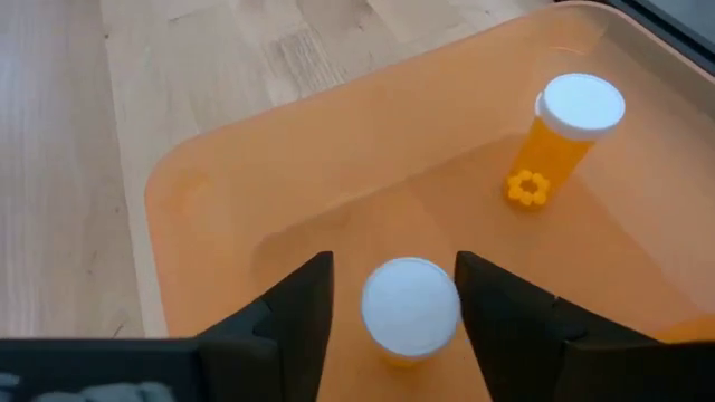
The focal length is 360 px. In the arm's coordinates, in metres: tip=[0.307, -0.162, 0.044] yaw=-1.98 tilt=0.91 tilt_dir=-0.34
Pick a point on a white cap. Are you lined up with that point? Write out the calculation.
White cap: at (410, 297)
Spot straight below the gripper: (394, 264)
Error right in the image ≈ 0.004 m
Error up in the image ≈ -0.014 m
Image right, in the arm's axes = (cos(yaw), sin(yaw)) = (cos(-1.98), sin(-1.98)) = (-0.398, -0.917)
Image up, in the arm's axes = (-sin(yaw), cos(yaw)) = (0.917, -0.398)
Move = error right * image right + error up * image up = 0.004 * (-0.398, -0.917) + (-0.014) * (0.917, -0.398) = (-0.014, 0.002) m
New position = tip + move = (0.307, -0.162) + (-0.014, 0.002) = (0.293, -0.160) m
Distance to move = sqrt((-0.014)^2 + 0.002^2) = 0.014 m
Lined up (within 0.02 m)? 0.014 < 0.02, so yes
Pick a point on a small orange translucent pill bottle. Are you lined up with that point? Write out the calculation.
Small orange translucent pill bottle: at (579, 107)
Spot straight below the gripper: (394, 264)
Error right in the image ≈ 0.063 m
Error up in the image ≈ 0.048 m
Image right, in the arm's axes = (cos(yaw), sin(yaw)) = (cos(-1.98), sin(-1.98)) = (-0.398, -0.917)
Image up, in the arm's axes = (-sin(yaw), cos(yaw)) = (0.917, -0.398)
Move = error right * image right + error up * image up = 0.063 * (-0.398, -0.917) + 0.048 * (0.917, -0.398) = (0.019, -0.077) m
New position = tip + move = (0.307, -0.162) + (0.019, -0.077) = (0.326, -0.239) m
Distance to move = sqrt(0.019^2 + (-0.077)^2) = 0.079 m
Lined up (within 0.02 m)? 0.079 >= 0.02, so no
